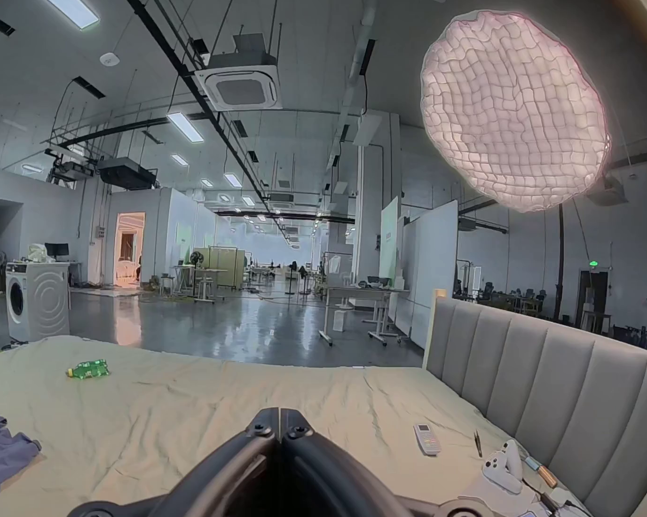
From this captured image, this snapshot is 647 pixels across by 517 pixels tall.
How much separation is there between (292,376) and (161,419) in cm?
55.9

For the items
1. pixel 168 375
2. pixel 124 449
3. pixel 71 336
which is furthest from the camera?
pixel 71 336

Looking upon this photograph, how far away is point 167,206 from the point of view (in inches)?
251.66

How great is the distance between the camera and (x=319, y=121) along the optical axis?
694.2 centimetres

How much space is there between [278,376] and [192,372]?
1.133 feet

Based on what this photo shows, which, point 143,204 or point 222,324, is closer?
point 222,324

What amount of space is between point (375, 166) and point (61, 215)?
8873 millimetres

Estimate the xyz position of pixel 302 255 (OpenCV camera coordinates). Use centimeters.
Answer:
(-58.4, -9.0, 753.0)

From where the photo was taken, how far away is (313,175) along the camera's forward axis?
8.265 metres

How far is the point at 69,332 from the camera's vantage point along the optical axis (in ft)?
6.555

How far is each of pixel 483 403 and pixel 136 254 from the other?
8.203m

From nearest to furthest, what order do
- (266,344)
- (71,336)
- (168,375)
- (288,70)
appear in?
(168,375), (71,336), (266,344), (288,70)

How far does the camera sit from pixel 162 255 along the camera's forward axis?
631.8cm

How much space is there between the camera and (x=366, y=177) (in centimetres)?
652.3

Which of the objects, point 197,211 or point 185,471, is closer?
point 185,471

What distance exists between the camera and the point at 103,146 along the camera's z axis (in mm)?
5717

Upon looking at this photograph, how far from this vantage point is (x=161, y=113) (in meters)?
5.650

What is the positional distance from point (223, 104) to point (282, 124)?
4.020m

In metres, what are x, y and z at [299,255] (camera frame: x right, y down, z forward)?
(-0.677, -0.077, 7.519)

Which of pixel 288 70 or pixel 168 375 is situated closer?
pixel 168 375

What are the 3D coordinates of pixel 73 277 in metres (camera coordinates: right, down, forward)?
(-7.060, 0.251, 5.314)

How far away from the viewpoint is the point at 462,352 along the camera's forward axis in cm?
90.6

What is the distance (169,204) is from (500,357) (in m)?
7.620
